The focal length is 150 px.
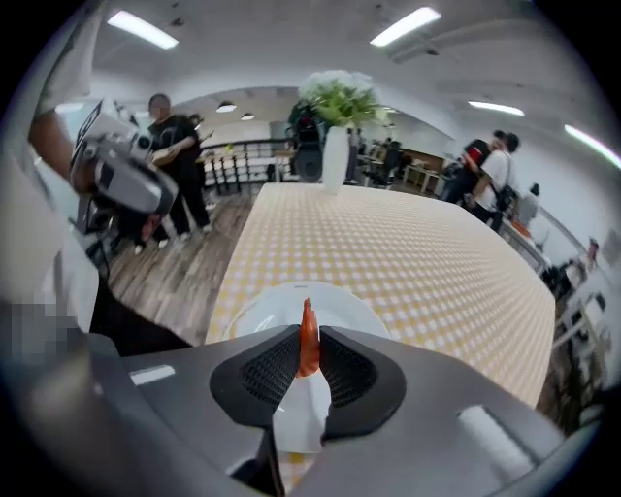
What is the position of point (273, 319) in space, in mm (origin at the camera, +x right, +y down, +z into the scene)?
(-38, 69, 136)

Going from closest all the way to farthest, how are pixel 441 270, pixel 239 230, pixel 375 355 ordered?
pixel 375 355 < pixel 441 270 < pixel 239 230

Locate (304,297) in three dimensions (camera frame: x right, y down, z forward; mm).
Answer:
(-7, 51, 157)

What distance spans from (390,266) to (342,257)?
0.081 meters

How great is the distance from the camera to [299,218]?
0.318 m

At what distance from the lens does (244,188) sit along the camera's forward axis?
8.858ft

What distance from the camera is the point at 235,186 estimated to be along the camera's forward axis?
109.68 inches

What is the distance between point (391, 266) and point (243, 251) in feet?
0.780

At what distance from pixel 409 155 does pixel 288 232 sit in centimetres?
680.7

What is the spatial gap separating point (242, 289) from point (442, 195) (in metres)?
5.902

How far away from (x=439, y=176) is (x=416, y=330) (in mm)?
6298

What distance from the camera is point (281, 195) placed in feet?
1.433

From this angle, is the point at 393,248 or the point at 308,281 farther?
the point at 393,248

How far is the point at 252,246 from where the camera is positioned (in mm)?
232

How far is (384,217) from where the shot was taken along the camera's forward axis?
0.370 meters

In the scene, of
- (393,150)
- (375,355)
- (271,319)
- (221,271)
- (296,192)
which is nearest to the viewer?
(375,355)

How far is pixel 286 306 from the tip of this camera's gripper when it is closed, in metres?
0.046

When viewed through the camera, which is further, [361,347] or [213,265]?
[213,265]

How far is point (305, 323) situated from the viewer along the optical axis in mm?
105

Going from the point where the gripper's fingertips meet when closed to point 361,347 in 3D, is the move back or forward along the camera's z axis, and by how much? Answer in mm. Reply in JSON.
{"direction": "back", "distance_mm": 37}

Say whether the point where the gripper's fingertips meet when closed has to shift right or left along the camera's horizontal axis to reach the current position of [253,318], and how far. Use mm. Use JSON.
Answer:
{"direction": "left", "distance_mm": 50}

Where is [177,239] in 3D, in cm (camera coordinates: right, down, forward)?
(-148.9, -13.2, 130.1)

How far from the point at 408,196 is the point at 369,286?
65.9 centimetres

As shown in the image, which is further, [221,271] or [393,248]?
[221,271]

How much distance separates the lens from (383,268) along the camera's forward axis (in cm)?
21.4

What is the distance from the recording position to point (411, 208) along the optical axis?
1.569 ft

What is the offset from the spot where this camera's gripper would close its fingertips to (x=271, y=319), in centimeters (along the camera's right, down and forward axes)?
(-3.3, 1.6, 3.0)
